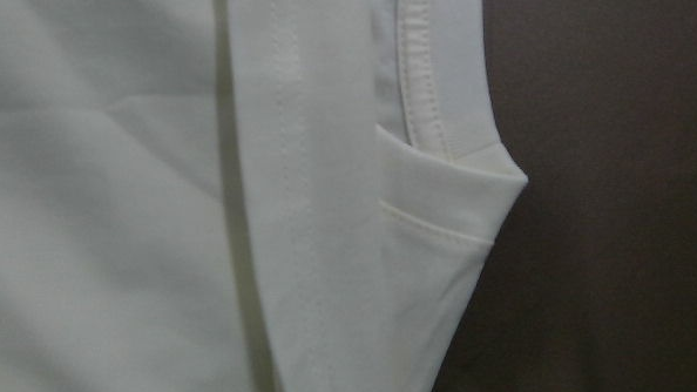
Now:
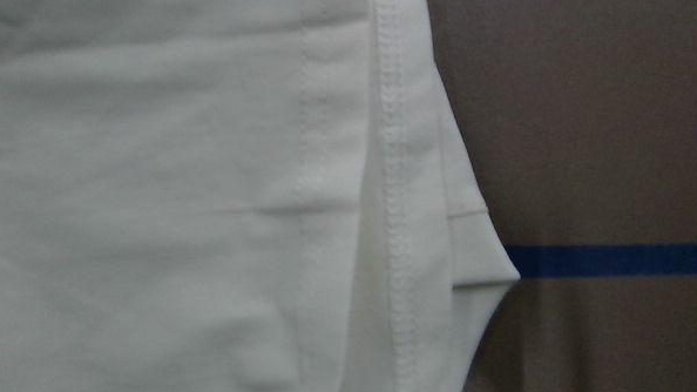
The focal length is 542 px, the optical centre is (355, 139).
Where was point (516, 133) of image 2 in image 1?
out of view
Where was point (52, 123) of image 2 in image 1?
out of view
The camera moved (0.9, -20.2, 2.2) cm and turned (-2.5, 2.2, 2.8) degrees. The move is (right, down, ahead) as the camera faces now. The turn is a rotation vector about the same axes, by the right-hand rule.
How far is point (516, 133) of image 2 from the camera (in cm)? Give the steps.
In image 1: out of view, so can't triangulate
Depth ≈ 16.4 cm
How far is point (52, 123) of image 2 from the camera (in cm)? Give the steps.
In image 1: out of view, so can't triangulate
Depth ≈ 15.0 cm
